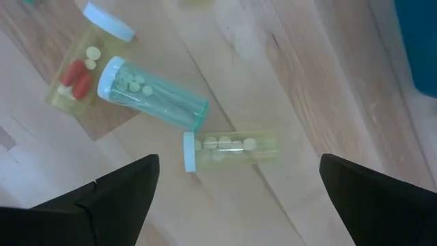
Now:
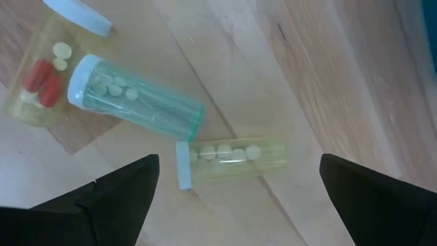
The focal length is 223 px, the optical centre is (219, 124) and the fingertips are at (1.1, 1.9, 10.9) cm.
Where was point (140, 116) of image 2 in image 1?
[154, 108]
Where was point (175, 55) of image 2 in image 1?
[185, 58]
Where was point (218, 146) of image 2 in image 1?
[219, 137]
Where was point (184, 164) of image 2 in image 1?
[189, 151]
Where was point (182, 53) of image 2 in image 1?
[191, 57]
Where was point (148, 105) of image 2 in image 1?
[161, 100]
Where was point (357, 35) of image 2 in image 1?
[341, 43]
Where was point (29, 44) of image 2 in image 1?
[69, 49]
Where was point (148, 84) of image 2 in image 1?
[163, 82]
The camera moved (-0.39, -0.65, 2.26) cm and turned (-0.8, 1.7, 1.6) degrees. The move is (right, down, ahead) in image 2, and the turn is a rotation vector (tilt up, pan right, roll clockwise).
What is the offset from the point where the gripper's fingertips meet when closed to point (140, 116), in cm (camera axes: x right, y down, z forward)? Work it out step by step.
Same point in image 1: (154, 108)
Lens distortion: small
Corrected for the turn = (154, 108) rotated by (0.8, -1.7, -1.6) degrees = (146, 107)
Parallax in y = 107 − 116 = -9 px, too small to triangulate
Depth by eye ≈ 11.4 cm
Right of the camera = (x − centre x) × depth ÷ focal length = (140 − 219) × 11.4 ÷ 223 = -4.0 cm
Down from the camera = (y − centre y) × depth ÷ focal length = (116 − 124) × 11.4 ÷ 223 = -0.4 cm
From the fingertips = (right, down, depth) − fingertips = (-4.0, -0.4, 11.4) − (1.1, 1.9, 10.9) = (-5.1, -2.3, 0.5) cm
Is that point where the fingertips would close? no
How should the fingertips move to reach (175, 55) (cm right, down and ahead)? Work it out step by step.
Same point in image 1: (185, 58)
Lens distortion: small
Corrected for the turn = (185, 58) rotated by (0.8, -1.7, -1.6) degrees = (176, 55)
Parallax in x = 176 − 175 = 1 px, too small to triangulate
Depth by eye ≈ 12.3 cm
Right of the camera = (x − centre x) × depth ÷ focal length = (175 − 219) × 12.3 ÷ 223 = -2.4 cm
Down from the camera = (y − centre y) × depth ÷ focal length = (55 − 124) × 12.3 ÷ 223 = -3.8 cm
From the fingertips = (right, down, depth) − fingertips = (-2.4, -3.8, 12.3) − (1.1, 1.9, 10.9) = (-3.5, -5.7, 1.4) cm
Is that point where the fingertips would close? no
